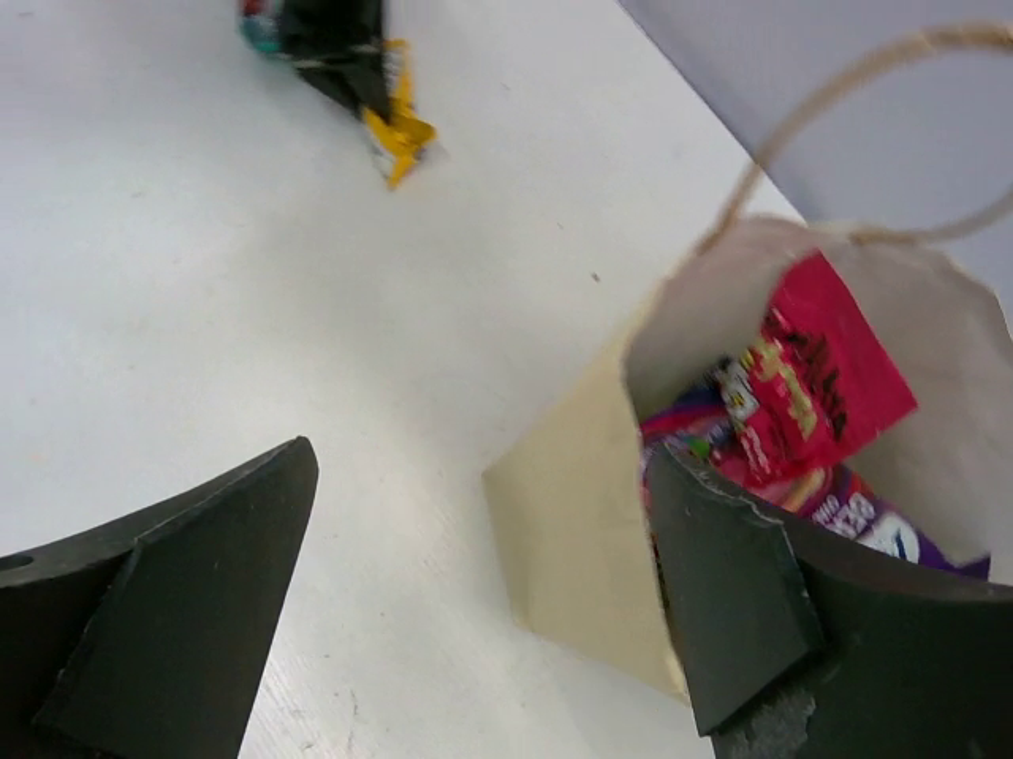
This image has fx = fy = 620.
- What's the grasp width for the red packet in m? Answer in a sentence.
- It measures about 0.072 m.
- distance from the bag seen at [564, 490] to the red packet seen at [814, 388] in m? Tell me briefly.
- Straight line: 0.125 m.
- Camera distance of the bag seen at [564, 490] in m? Answer in a sentence.
- It's 0.288 m away.
